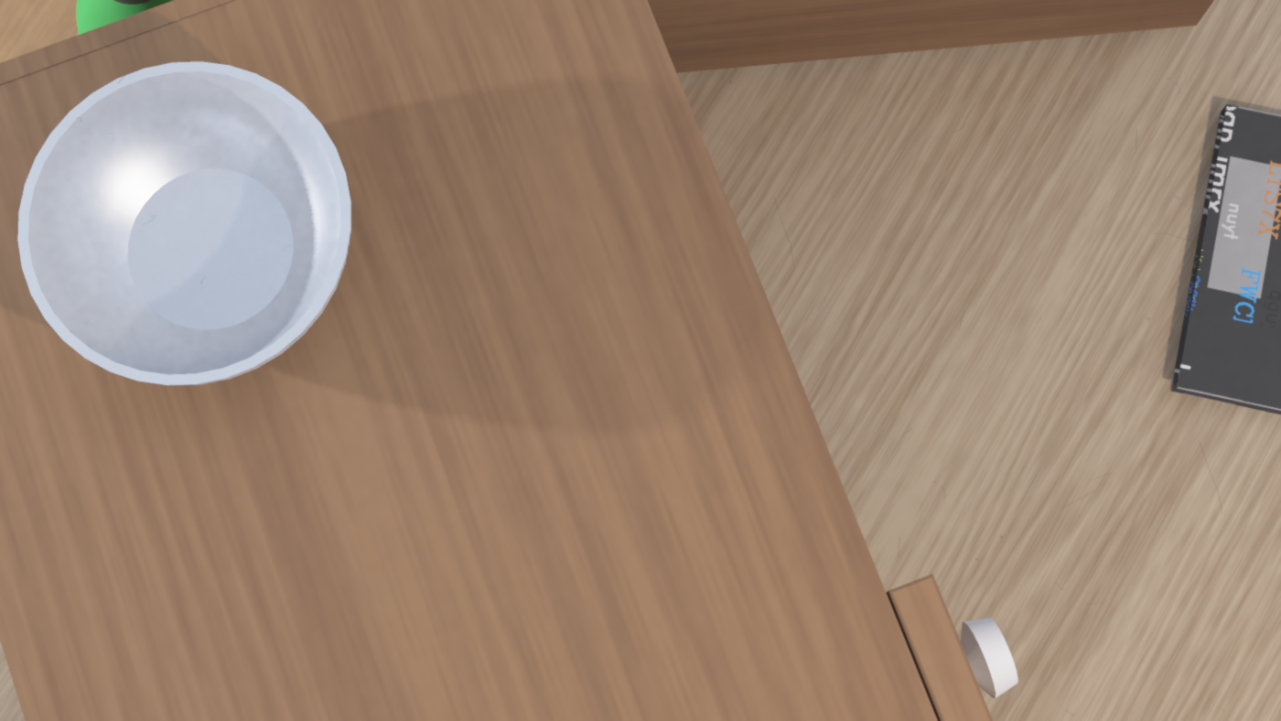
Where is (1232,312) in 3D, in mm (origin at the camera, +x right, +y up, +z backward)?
(238, 19, -789)

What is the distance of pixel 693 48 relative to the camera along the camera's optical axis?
79.4 centimetres

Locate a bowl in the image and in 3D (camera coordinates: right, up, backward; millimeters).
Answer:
[185,223], at (-138, 41, -595)

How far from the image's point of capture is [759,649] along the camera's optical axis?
571 mm

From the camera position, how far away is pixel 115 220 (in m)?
0.592

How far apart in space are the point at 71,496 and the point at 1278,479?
0.470m

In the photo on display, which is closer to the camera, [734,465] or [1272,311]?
[734,465]

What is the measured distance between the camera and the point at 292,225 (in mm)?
594

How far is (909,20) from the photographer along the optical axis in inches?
30.90

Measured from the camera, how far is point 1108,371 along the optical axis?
31.33 inches

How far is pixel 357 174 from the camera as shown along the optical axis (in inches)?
23.67

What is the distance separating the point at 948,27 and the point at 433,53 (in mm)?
270

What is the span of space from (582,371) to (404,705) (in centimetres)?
11.1

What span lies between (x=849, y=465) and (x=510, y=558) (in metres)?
0.246

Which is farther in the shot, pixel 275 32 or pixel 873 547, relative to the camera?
pixel 873 547

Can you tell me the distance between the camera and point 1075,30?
81.4cm

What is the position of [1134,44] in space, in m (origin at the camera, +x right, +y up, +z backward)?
(0.207, 0.132, -0.823)

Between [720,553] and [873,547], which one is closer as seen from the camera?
[720,553]
